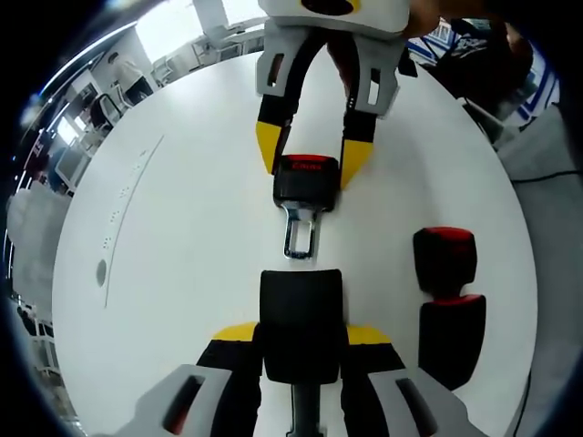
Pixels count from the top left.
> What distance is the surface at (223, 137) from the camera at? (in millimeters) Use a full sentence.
Along the camera's viewing axis, the surface at (223, 137) is 213 mm out.
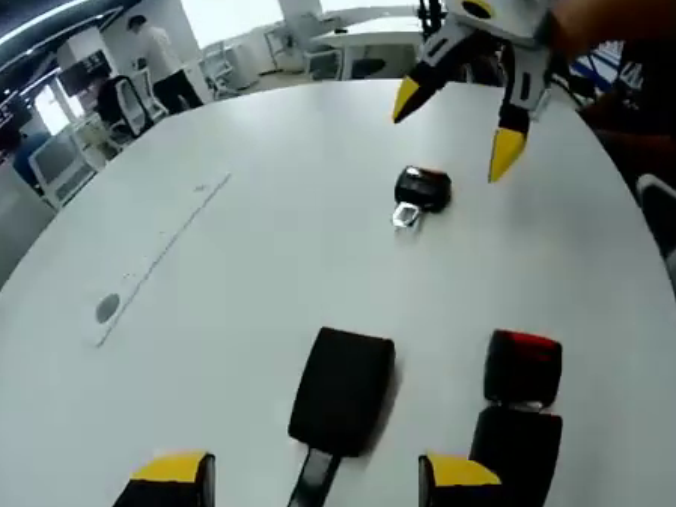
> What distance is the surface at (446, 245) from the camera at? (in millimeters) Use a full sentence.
Along the camera's viewing axis, the surface at (446, 245) is 281 mm out.
